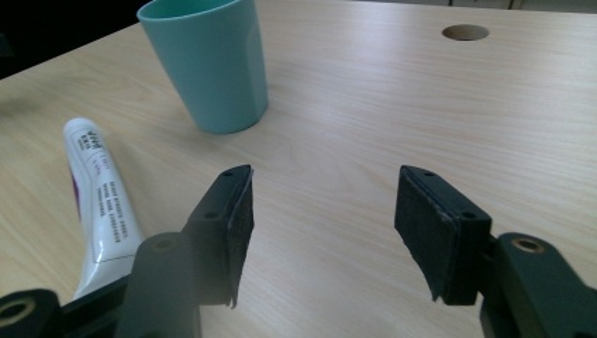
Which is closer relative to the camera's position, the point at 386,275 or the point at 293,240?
the point at 386,275

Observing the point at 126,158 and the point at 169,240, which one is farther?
the point at 126,158

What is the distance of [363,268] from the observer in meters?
0.160

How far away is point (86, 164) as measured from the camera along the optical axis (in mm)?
222

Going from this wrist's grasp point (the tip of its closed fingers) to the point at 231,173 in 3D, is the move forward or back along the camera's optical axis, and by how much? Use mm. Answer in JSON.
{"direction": "back", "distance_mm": 18}

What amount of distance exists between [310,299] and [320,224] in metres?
0.045

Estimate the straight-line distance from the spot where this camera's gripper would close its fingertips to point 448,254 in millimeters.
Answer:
51

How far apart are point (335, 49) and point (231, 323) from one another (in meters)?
0.313

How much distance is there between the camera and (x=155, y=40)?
0.692ft

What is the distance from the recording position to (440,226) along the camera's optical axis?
7.3cm

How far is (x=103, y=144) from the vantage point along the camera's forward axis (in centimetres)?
23.9

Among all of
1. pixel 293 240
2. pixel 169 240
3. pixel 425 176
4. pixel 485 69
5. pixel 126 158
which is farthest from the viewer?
pixel 485 69

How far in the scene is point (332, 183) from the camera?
0.207 metres

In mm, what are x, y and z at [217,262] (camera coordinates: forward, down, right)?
(71, 22, -19)

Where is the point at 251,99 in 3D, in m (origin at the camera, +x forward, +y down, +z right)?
(0.255, -0.058, -0.039)

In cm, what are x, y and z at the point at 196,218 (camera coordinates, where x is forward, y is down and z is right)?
(6.9, 1.1, -2.3)

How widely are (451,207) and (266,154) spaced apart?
179mm

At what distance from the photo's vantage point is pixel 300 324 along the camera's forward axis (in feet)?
0.473

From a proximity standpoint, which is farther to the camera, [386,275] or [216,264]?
[386,275]

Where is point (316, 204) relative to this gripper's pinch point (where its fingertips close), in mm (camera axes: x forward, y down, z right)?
(83, 17, 3)

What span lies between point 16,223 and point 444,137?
319 mm

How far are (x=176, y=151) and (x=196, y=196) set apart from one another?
0.209 feet

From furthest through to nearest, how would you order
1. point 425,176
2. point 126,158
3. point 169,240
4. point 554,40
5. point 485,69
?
point 554,40
point 485,69
point 126,158
point 425,176
point 169,240

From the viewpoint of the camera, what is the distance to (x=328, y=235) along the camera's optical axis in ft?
0.583

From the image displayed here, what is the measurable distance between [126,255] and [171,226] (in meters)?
0.041

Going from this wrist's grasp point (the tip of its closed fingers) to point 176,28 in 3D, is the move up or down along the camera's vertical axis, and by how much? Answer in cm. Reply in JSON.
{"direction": "up", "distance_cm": 9.7}

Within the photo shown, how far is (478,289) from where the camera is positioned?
0.072 m
